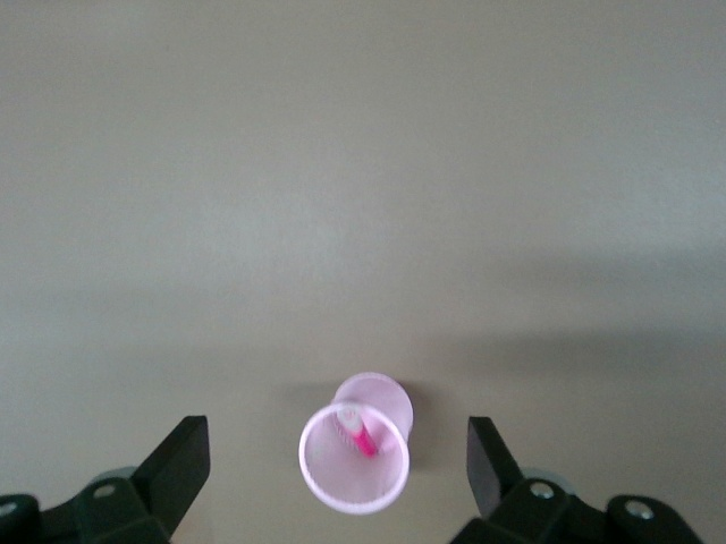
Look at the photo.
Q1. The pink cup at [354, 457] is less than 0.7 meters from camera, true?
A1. Yes.

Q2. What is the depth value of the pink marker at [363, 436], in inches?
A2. 16.4 inches.

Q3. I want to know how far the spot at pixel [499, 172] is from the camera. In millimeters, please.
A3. 409 millimeters.

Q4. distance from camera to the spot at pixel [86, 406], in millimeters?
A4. 505 millimeters.

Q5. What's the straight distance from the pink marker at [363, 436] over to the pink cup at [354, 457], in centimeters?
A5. 2.7 centimeters.

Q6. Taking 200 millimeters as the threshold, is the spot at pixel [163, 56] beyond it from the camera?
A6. Yes.

